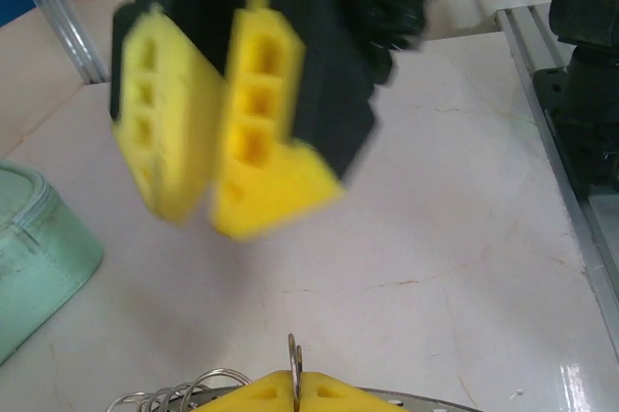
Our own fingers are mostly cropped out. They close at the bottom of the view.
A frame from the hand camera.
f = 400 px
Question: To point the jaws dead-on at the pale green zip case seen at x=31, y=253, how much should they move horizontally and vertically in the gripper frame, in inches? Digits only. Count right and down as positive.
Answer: (-8.3, 2.8)

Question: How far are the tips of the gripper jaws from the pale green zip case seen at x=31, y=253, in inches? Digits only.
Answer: 12.0

